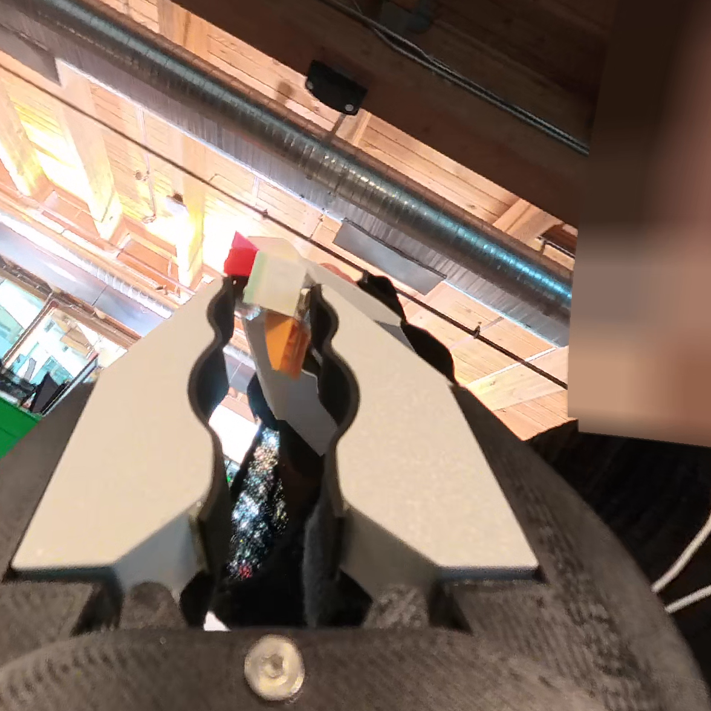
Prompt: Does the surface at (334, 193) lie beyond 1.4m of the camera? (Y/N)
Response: Y

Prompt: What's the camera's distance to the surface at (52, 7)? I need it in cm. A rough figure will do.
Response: I'd say 234cm.

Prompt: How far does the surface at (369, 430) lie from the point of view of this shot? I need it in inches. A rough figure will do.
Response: Roughly 3in.

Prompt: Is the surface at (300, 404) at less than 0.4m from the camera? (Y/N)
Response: Y

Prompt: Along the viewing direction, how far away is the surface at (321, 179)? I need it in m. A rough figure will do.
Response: 2.66m, roughly.

